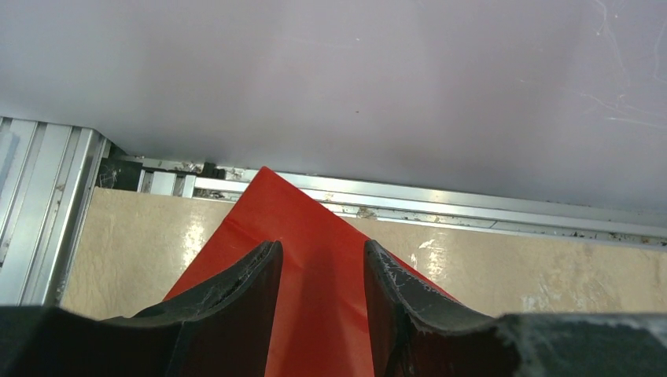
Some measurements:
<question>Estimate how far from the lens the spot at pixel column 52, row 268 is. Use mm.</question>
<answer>272 mm</answer>
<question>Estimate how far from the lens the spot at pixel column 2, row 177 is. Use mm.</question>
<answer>283 mm</answer>
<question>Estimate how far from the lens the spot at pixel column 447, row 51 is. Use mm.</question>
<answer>152 mm</answer>
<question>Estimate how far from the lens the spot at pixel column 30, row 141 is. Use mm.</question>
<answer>292 mm</answer>
